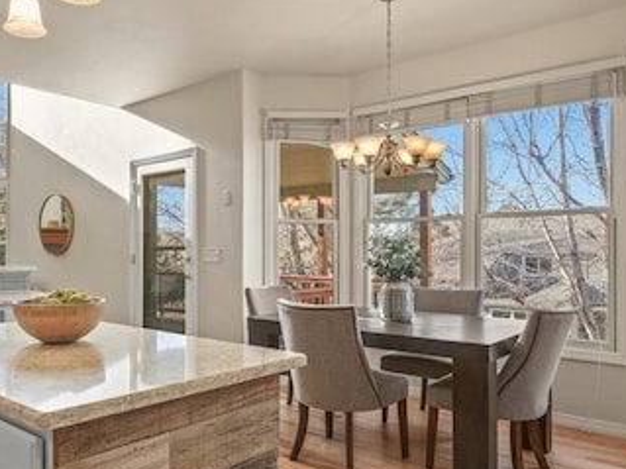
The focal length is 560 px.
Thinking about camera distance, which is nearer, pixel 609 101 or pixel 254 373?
pixel 254 373

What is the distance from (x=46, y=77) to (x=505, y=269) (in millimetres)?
4086

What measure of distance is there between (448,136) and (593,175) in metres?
1.07

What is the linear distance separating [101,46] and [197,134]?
4.03 feet

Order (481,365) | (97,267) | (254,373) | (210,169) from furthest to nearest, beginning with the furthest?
(97,267) > (210,169) > (481,365) > (254,373)

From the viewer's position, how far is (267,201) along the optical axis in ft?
15.9

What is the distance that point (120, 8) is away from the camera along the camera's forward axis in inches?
136

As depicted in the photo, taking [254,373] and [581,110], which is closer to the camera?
[254,373]

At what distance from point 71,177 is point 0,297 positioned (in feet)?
11.0

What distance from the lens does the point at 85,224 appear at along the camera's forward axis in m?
6.29

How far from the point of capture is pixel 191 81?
5.00m

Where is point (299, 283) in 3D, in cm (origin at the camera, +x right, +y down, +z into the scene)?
(-15, 44, 496)

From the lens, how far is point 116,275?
5.87 metres

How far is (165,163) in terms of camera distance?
537 cm

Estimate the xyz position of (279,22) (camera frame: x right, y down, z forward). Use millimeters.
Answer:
(-246, -1411, 3794)

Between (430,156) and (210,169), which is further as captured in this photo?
(210,169)

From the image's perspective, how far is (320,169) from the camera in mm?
5028

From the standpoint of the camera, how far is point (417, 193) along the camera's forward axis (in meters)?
4.70

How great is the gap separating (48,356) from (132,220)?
14.2 ft

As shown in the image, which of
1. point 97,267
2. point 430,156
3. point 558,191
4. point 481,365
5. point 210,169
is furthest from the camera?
point 97,267

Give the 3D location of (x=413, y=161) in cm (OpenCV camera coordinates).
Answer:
(58, -44, 353)

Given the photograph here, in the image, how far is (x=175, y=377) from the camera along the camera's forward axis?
1.26 m

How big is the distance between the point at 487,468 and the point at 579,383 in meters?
1.61
